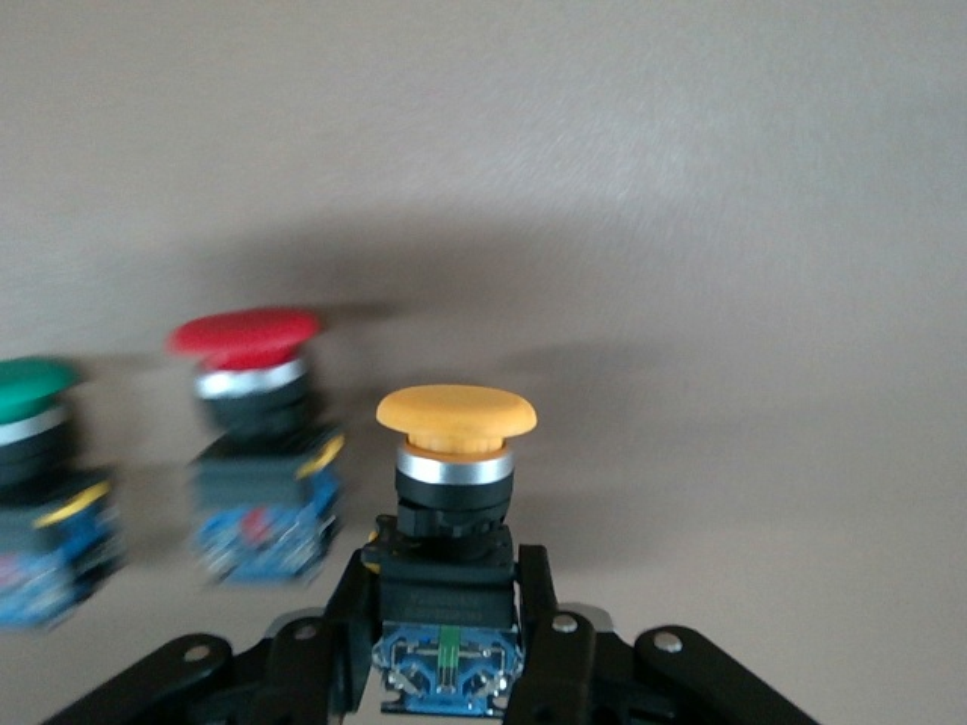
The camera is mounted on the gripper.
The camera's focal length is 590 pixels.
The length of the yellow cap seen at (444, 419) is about 39 mm.
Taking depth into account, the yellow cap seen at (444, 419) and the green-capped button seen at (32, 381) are 131 mm apart.
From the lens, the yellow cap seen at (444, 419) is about 139 mm away.
